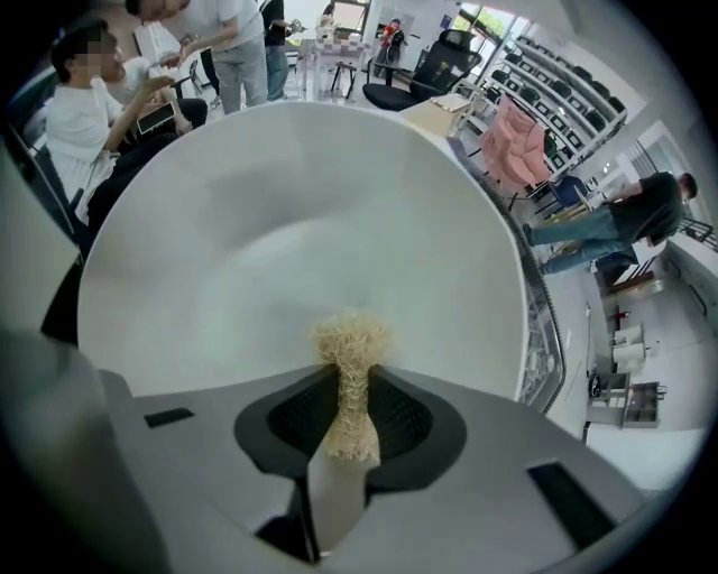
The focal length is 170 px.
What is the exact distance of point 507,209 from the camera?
54.92 inches

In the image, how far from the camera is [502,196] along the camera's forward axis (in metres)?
1.456

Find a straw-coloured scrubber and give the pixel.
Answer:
(351, 338)
